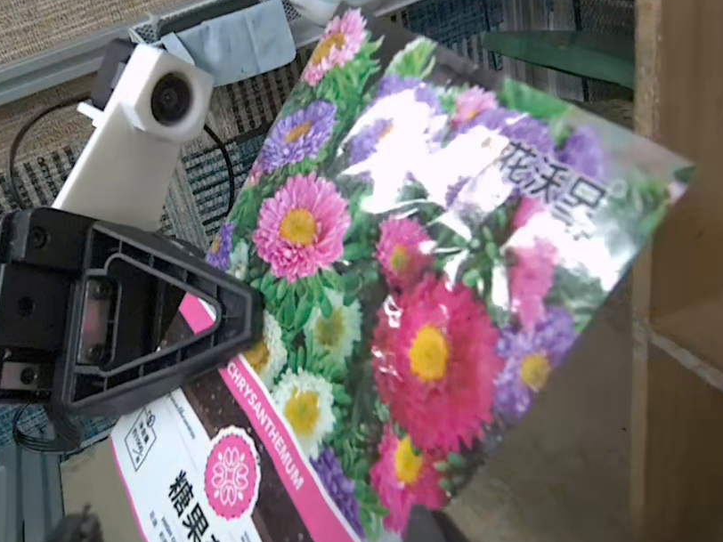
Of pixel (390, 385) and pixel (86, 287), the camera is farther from pixel (86, 287).
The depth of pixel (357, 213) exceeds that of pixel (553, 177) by 33 millimetres.
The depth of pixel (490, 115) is 156 millimetres.
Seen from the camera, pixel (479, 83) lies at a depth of 159 millimetres.
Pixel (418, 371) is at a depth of 153 millimetres.
